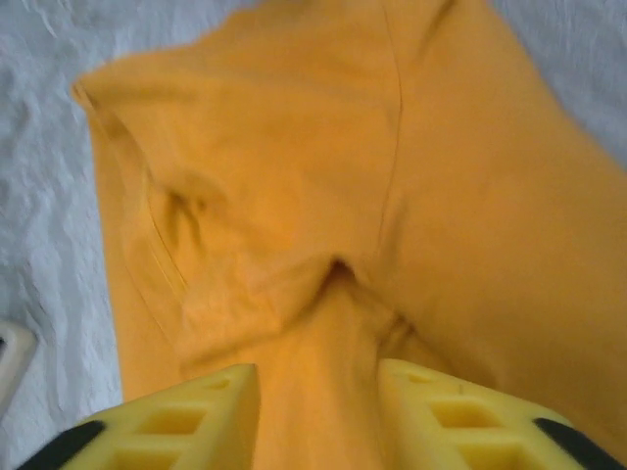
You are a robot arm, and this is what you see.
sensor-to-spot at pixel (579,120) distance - 7.3 in
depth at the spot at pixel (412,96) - 6.9 in
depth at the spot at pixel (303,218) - 6.9 in
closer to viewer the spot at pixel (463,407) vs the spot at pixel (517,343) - the spot at pixel (463,407)
